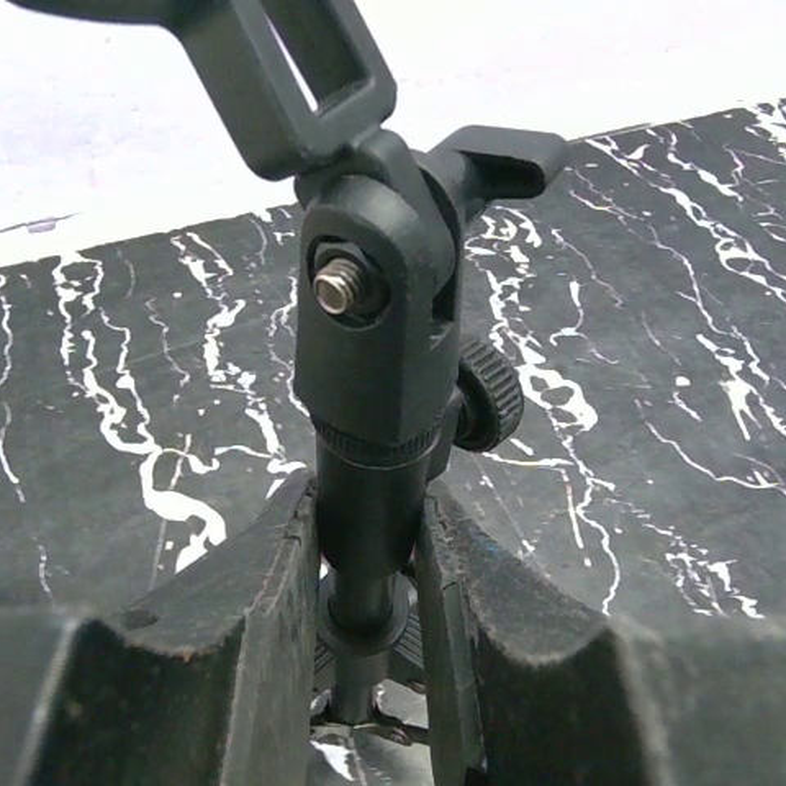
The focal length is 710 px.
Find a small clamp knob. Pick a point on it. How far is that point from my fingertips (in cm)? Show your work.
Where the fingertips would meet: pixel (368, 484), depth ≈ 14.9 cm
Small clamp knob: pixel (492, 408), depth ≈ 11.7 cm
Forward = object depth - fingertip depth = 11.7 - 14.9 = -3.2 cm
Right of the fingertips ≈ 2.1 cm
Down from the fingertips ≈ -1.6 cm
Distance = sqrt(forward^2 + right^2 + down^2) = sqrt((-3.2)^2 + 2.1^2 + (-1.6)^2) = 4.1 cm
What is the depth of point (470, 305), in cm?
35.9
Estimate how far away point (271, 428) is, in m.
0.304
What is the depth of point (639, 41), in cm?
45.9
